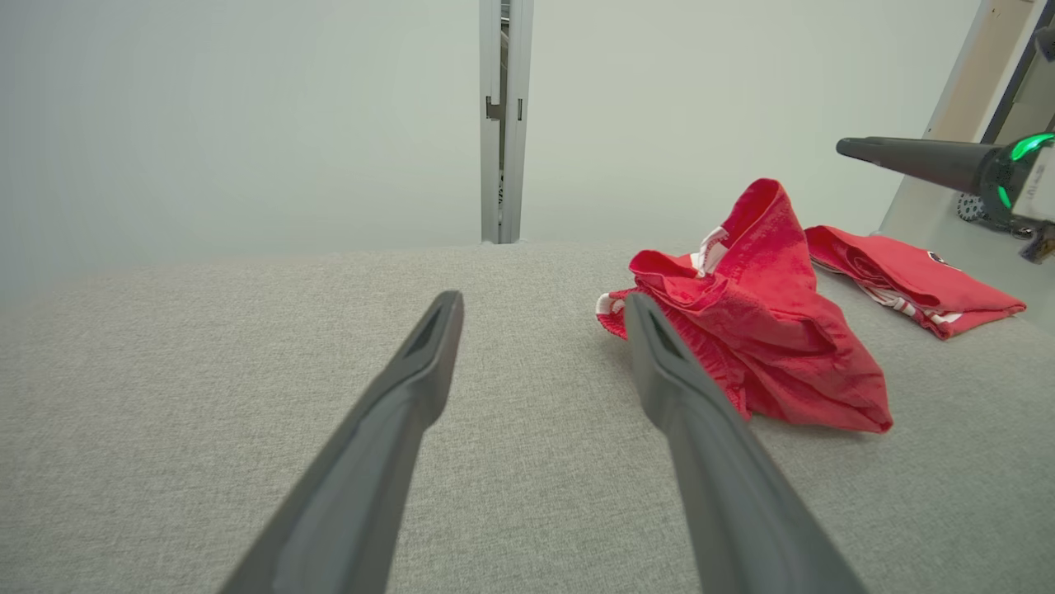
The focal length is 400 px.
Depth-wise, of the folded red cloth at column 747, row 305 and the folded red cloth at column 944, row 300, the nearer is the folded red cloth at column 747, row 305.
